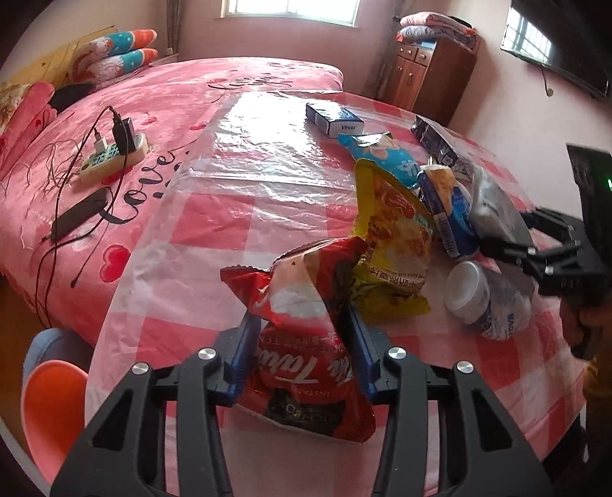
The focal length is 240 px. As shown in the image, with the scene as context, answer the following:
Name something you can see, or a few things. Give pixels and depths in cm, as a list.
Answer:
- red snack bag (306, 344): 8.8 cm

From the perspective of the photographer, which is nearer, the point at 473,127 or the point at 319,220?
the point at 319,220

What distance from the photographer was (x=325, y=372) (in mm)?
83

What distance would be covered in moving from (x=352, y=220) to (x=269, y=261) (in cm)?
7.6

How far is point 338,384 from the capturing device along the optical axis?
3.24 inches

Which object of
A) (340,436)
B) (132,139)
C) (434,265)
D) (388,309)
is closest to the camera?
(340,436)

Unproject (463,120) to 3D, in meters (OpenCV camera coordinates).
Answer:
(1.036, -0.832, 1.071)

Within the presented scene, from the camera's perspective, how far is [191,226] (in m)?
0.161

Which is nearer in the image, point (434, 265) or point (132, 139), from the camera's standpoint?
point (434, 265)

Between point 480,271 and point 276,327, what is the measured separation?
13.9 cm

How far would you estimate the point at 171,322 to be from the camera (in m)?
0.118

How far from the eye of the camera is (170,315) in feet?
0.393

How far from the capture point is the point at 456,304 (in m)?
0.132

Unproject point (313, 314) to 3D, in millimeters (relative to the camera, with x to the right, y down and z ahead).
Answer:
(4, 26, 92)

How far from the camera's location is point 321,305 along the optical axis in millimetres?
94

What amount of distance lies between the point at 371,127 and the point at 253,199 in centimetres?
24.4

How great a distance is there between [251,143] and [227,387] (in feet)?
0.796

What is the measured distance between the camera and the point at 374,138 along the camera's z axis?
22.6 centimetres
